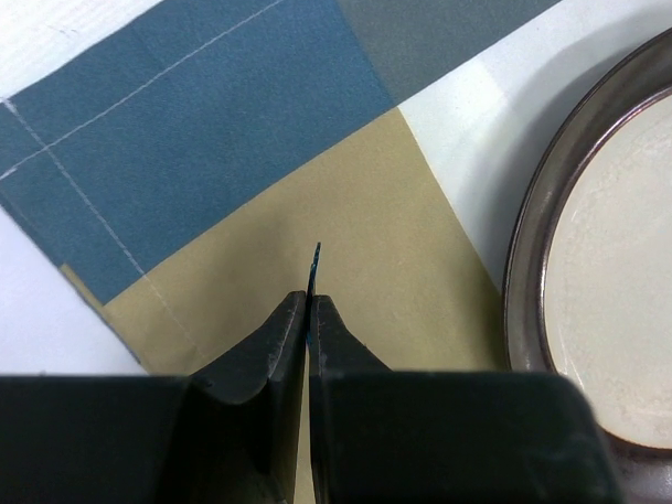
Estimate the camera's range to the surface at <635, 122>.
18.1cm
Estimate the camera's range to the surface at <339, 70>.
17.1cm
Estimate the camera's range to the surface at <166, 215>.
16.8cm
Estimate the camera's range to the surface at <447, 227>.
18.8cm
